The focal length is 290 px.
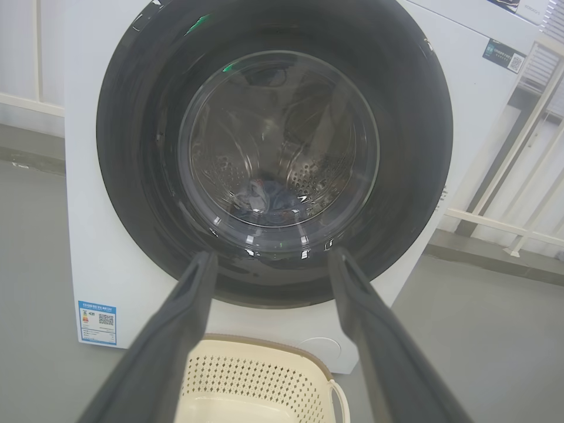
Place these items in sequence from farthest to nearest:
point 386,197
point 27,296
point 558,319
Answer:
point 558,319 > point 27,296 > point 386,197

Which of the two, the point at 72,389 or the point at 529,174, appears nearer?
the point at 72,389

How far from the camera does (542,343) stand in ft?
3.332

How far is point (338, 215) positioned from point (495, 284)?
4.486ft

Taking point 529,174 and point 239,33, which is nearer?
point 239,33

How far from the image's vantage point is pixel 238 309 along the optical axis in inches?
20.88

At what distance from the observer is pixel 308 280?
47.4cm

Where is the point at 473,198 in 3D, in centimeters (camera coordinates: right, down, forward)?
(106.6, -7.0, 158.0)

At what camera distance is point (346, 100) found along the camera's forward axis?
1.337 feet

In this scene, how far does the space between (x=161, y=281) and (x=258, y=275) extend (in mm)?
173

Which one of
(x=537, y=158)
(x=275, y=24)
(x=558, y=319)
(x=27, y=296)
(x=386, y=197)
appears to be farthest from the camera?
(x=537, y=158)

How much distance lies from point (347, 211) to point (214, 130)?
0.246 meters

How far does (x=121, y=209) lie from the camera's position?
40.0cm

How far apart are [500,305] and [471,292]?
13.4 centimetres

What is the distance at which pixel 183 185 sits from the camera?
0.441m

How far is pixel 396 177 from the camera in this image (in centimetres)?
42.6

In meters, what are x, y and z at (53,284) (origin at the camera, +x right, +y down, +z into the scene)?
(-0.555, 0.176, 0.670)

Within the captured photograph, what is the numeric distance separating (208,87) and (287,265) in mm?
291

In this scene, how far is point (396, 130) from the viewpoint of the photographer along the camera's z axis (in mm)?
399

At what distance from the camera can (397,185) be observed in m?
0.430

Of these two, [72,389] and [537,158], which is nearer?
[72,389]

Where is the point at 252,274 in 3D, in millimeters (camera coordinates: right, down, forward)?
(-48, 104, 465)

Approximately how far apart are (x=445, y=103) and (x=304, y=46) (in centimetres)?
19.2
